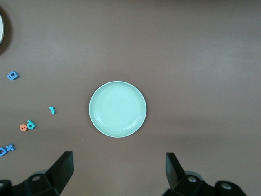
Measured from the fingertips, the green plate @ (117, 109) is 15.9in away.
